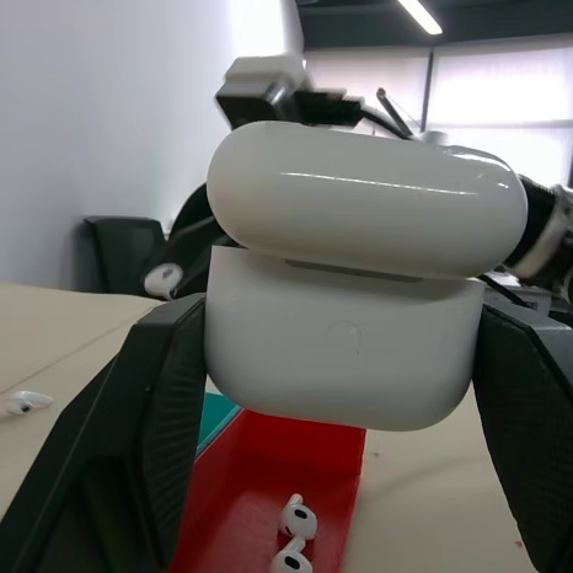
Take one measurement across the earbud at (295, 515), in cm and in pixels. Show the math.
True size: about 1.7 cm
Edges: (282, 512), (316, 521)
Apparent size = sqrt((316 - 282)^2 + (521 - 512)^2) = 35 px
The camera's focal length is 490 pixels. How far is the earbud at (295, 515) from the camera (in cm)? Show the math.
Distance = focal length * true size / apparent size = 490 * 1.7 / 35 = 23.8 cm
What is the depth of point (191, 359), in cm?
8.3
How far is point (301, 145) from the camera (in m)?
0.078
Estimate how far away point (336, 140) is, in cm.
7.9
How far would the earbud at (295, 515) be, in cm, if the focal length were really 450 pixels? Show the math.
Distance = focal length * true size / apparent size = 450 * 1.7 / 35 = 21.9 cm
